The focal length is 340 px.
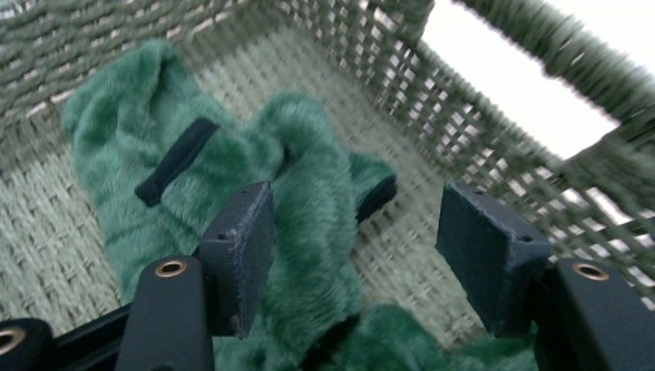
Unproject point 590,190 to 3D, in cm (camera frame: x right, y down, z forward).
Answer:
(10.2, 0.2, 12.9)

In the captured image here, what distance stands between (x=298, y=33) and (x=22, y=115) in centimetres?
19.0

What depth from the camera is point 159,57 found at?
0.20m

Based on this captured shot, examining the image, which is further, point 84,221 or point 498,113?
point 84,221

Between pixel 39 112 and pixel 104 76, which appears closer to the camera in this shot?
pixel 104 76

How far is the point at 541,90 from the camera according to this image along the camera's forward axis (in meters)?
0.23

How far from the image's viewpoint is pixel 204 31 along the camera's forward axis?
247 mm

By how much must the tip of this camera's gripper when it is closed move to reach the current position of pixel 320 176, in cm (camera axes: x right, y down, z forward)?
(-1.3, -1.1, 3.2)

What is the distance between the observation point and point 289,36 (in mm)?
245

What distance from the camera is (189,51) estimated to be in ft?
0.79

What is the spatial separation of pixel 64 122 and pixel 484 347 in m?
0.26

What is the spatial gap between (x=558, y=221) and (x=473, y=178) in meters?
0.05

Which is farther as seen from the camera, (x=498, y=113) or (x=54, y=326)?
(x=54, y=326)

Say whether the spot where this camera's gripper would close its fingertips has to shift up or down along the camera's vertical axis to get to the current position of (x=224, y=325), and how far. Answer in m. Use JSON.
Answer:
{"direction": "down", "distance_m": 0.023}

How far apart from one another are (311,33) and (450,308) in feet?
0.66

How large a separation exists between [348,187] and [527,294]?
0.09 metres

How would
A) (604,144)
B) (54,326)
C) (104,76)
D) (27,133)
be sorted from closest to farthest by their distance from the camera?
(604,144)
(54,326)
(104,76)
(27,133)

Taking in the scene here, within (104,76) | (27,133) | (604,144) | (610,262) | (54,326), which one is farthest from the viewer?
(27,133)

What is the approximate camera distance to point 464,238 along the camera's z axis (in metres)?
0.09

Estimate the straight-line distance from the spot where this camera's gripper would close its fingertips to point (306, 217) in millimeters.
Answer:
34

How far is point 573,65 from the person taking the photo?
0.332 ft

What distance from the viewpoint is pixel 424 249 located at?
0.19m

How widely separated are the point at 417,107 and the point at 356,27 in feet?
0.19

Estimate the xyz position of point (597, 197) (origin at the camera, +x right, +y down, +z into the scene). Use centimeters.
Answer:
(10.3, 0.4, 12.8)

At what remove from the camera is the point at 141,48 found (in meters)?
0.20

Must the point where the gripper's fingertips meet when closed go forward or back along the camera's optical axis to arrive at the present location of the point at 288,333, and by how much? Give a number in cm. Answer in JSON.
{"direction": "forward", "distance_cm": 1.9}

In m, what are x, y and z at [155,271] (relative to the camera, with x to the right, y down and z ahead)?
(-0.035, 0.017, 0.067)
